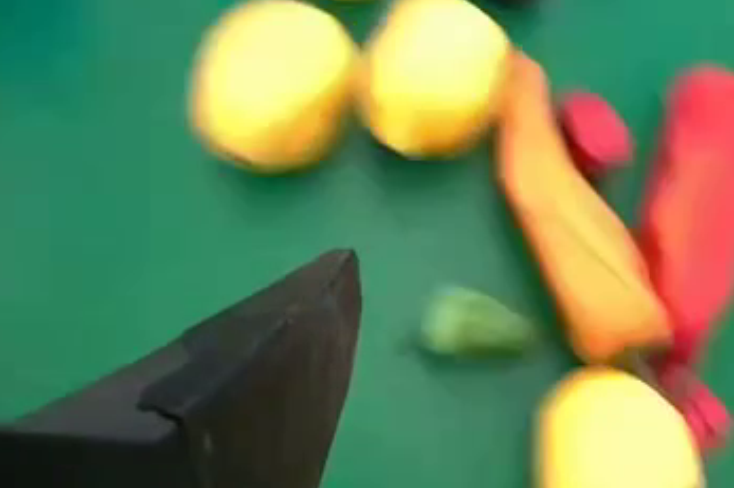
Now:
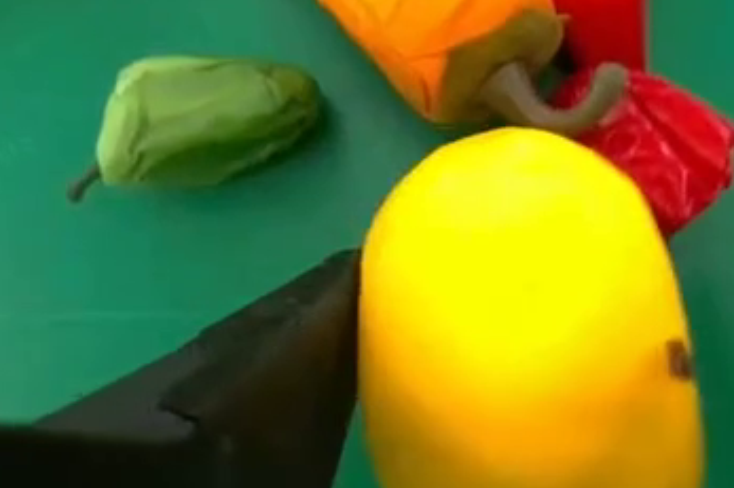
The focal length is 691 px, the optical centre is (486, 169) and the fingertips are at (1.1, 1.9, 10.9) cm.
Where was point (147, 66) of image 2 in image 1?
[469, 295]
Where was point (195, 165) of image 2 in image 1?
[480, 354]
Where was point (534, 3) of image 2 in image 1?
[654, 325]
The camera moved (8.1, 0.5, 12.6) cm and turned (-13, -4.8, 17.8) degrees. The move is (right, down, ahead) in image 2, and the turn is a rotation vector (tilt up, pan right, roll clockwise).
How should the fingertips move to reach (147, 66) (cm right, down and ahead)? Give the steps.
Match in image 1: (469, 295)
Lens distortion: small
With the camera's turn undone = (469, 295) rotated by (13, 4.8, -17.8) degrees = (541, 130)
Shift in x = 541 − 147 = 394 px
Pixels from centre = 541 − 486 = 55 px
Depth = (focal length × move right − pixels from centre × move ahead) ÷ shift = (691 × 8.1 − 55 × 12.6) ÷ 394 = (5597.1 − 693) ÷ 394 = 4904.1 ÷ 394 = 12.4 cm
Right of the camera = (x − centre x) × depth ÷ focal length = (147 − 486) × 12.4 ÷ 691 = -6.1 cm
Down from the camera = (y − centre y) × depth ÷ focal length = (66 − 169) × 12.4 ÷ 691 = -1.8 cm
Offset = (right, down, depth) − fingertips = (-6.1, -1.8, 12.4) − (1.1, 1.9, 10.9) = (-7.2, -3.7, 1.5) cm
Between the fingers? no
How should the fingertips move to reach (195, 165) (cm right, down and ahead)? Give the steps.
Match in image 1: (480, 354)
Lens distortion: small
With the camera's turn undone = (480, 354) rotated by (13, 4.8, -17.8) degrees = (568, 180)
Shift in x = 568 − 195 = 373 px
Pixels from centre = 568 − 486 = 82 px
Depth = (focal length × move right − pixels from centre × move ahead) ÷ shift = (691 × 8.1 − 82 × 12.6) ÷ 373 = (5597.1 − 1033.2) ÷ 373 = 4563.9 ÷ 373 = 12.2 cm
Right of the camera = (x − centre x) × depth ÷ focal length = (195 − 486) × 12.2 ÷ 691 = -5.1 cm
Down from the camera = (y − centre y) × depth ÷ focal length = (165 − 169) × 12.2 ÷ 691 = -0.1 cm
Offset = (right, down, depth) − fingertips = (-5.1, -0.1, 12.2) − (1.1, 1.9, 10.9) = (-6.2, -2.0, 1.3) cm
Between the fingers? no
